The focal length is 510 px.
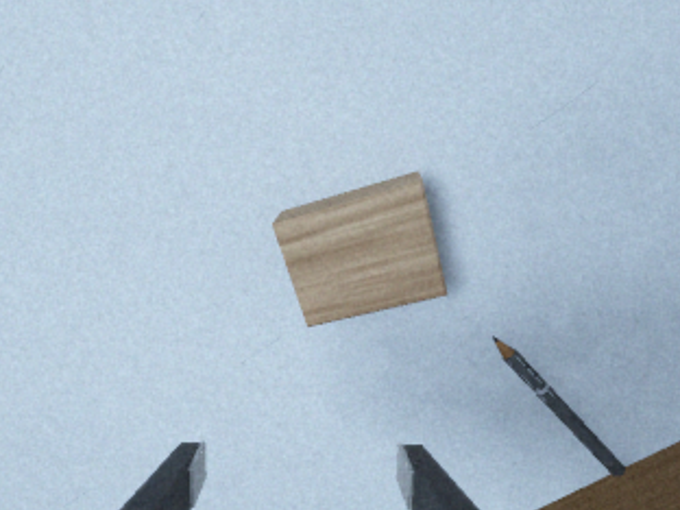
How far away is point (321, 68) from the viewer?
0.24 metres

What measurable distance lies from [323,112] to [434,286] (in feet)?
0.31

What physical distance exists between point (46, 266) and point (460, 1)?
0.24 meters

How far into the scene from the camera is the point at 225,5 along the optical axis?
0.23 meters

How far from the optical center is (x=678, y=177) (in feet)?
0.79

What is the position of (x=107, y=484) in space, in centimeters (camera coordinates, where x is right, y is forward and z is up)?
(-16.1, 32.4, -15.9)

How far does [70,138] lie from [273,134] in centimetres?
10.3

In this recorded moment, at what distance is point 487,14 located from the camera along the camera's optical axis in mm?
226

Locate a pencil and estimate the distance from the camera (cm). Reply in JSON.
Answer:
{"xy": [559, 408], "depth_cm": 27.1}

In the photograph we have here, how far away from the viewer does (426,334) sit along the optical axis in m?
0.27

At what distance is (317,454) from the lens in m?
0.30

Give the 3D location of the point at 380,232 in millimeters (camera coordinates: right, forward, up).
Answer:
(17, 228, 9)

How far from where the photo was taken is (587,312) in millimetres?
262

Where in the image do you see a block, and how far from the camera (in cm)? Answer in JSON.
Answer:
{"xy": [362, 251], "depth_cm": 23.1}

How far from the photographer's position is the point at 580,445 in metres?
0.29
